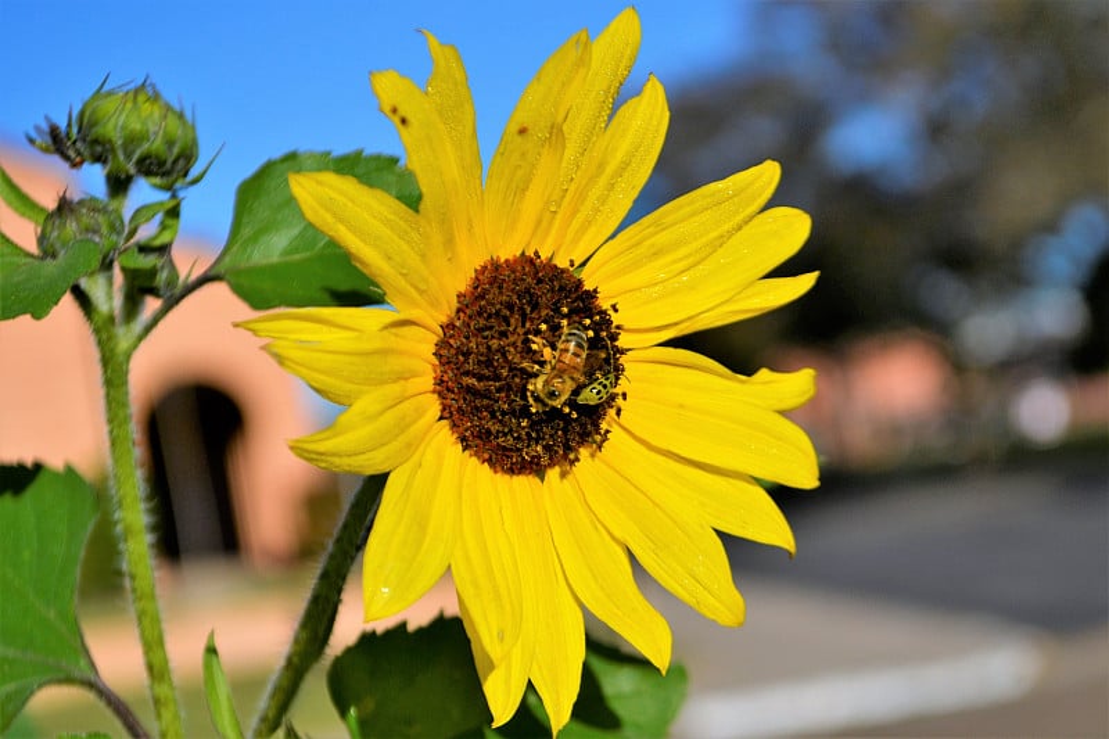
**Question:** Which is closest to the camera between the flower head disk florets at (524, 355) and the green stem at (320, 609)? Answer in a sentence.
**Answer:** Checking the flower head disk florets at (524, 355) against the green stem at (320, 609), the one with less depth is the green stem.

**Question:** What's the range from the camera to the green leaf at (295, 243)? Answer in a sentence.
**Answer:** Looking through the camera, the green leaf at (295, 243) is about 13.9 inches away.

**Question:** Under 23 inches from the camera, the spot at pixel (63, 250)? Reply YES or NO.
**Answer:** YES

